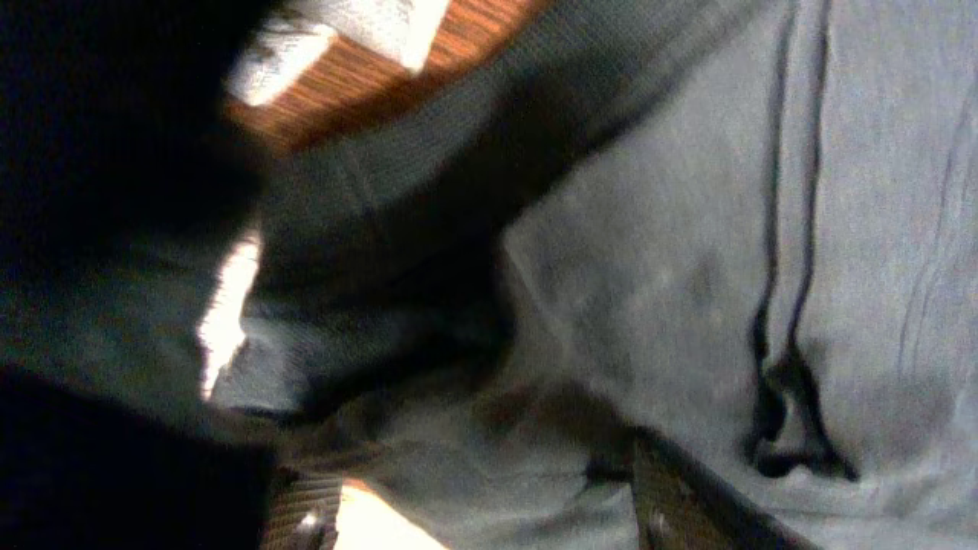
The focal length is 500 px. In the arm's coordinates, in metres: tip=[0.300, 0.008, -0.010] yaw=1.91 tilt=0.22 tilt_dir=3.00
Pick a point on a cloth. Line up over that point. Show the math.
Cloth: at (731, 129)
Spot straight below the gripper: (480, 426)
Offset right in the picture ≈ 0.048 m
Offset up in the picture ≈ 0.061 m
Picture right, in the arm's axes = (cos(yaw), sin(yaw)) = (cos(1.91), sin(1.91)) = (-0.333, 0.943)
Picture up, in the arm's axes = (-sin(yaw), cos(yaw)) = (-0.943, -0.333)
Move = offset right × picture right + offset up × picture up = 0.048 × (-0.333, 0.943) + 0.061 × (-0.943, -0.333) = (-0.074, 0.025) m
Goal = tip + move = (0.300, 0.008) + (-0.074, 0.025) = (0.226, 0.033) m
Distance to move = √((-0.074)² + 0.025²) = 0.078 m
Lined up to begin with (within 0.02 m)? 0.078 ≥ 0.02, so no
